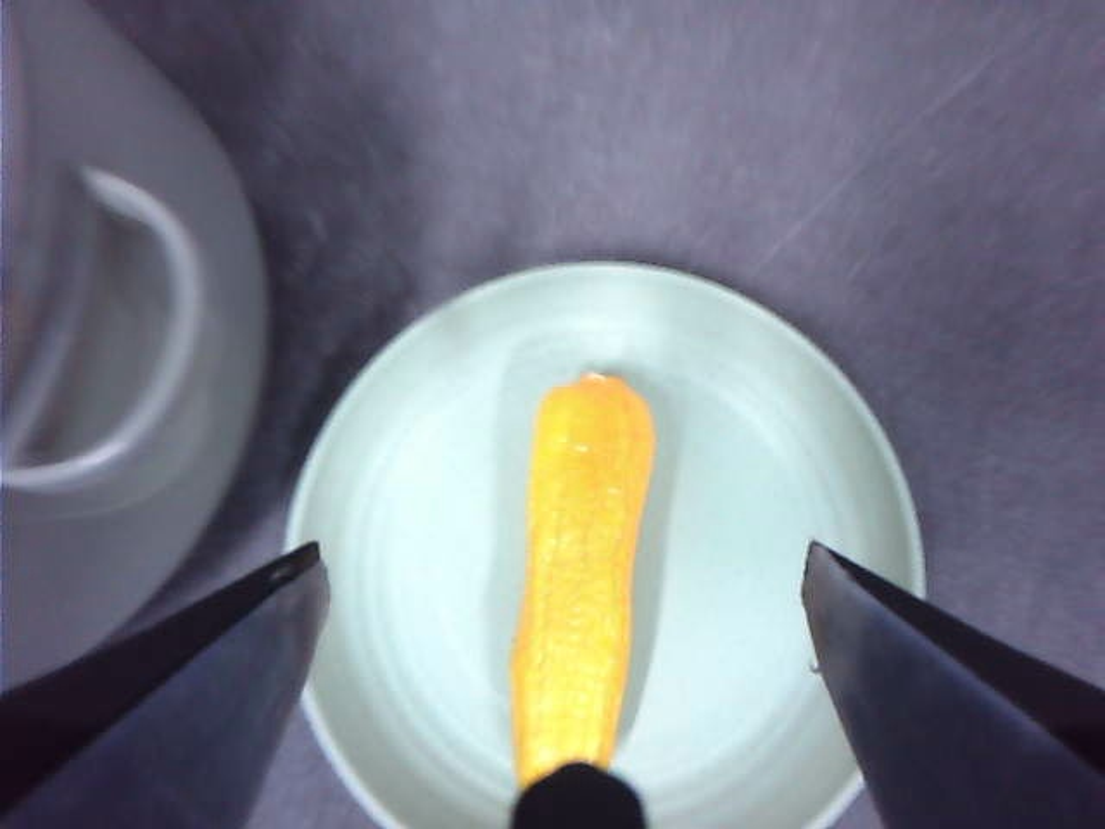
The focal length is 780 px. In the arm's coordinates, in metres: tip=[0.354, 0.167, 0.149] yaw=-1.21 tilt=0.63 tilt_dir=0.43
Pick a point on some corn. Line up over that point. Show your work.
Corn: pixel (582, 570)
Going straight down, the gripper lands at: (579, 585)
Error right in the picture ≈ 0.001 m
Error up in the picture ≈ 0.004 m
Picture right, in the arm's axes = (cos(yaw), sin(yaw)) = (cos(-1.21), sin(-1.21)) = (0.353, -0.936)
Picture up, in the arm's axes = (-sin(yaw), cos(yaw)) = (0.936, 0.353)
Move = error right · picture right + error up · picture up = 0.001 · (0.353, -0.936) + 0.004 · (0.936, 0.353) = (0.004, 0.000) m
Goal = tip + move = (0.354, 0.167) + (0.004, 0.000) = (0.358, 0.167) m
Distance to move = √(0.004² + 0.000²) = 0.004 m
Lined up to begin with (within 0.02 m)? 0.004 < 0.02, so yes
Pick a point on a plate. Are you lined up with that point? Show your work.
Plate: pixel (776, 451)
Going straight down, the gripper lands at: (579, 585)
Error right in the picture ≈ 0.066 m
Error up in the picture ≈ 0.047 m
Picture right, in the arm's axes = (cos(yaw), sin(yaw)) = (cos(-1.21), sin(-1.21)) = (0.353, -0.936)
Picture up, in the arm's axes = (-sin(yaw), cos(yaw)) = (0.936, 0.353)
Move = error right · picture right + error up · picture up = 0.066 · (0.353, -0.936) + 0.047 · (0.936, 0.353) = (0.067, -0.045) m
Goal = tip + move = (0.354, 0.167) + (0.067, -0.045) = (0.421, 0.122) m
Distance to move = √(0.067² + (-0.045)²) = 0.081 m
Lined up (within 0.02 m)? 0.081 ≥ 0.02, so no
